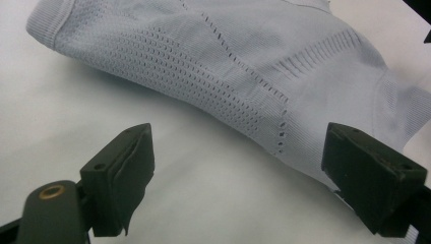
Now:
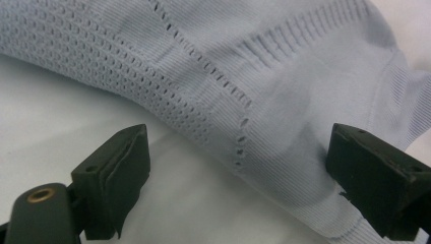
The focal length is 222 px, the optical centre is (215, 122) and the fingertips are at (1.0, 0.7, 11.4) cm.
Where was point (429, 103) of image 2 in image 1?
[418, 108]
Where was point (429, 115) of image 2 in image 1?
[420, 118]
